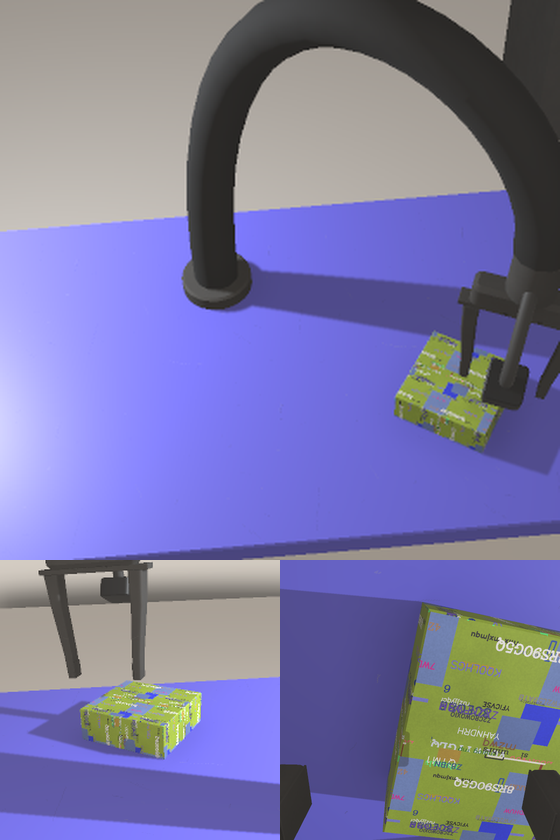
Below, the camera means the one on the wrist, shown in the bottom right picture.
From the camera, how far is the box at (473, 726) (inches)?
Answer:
4.6 in, roughly.
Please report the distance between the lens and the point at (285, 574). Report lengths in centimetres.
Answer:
Roughly 12.8 cm.
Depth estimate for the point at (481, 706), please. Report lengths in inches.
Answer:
I'd say 4.5 in.
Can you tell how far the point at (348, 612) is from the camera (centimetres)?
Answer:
The camera is 13.5 cm from the point at (348, 612).
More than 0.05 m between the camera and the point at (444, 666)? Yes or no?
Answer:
Yes
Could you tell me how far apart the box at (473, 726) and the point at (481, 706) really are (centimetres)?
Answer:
approx 1.0 cm
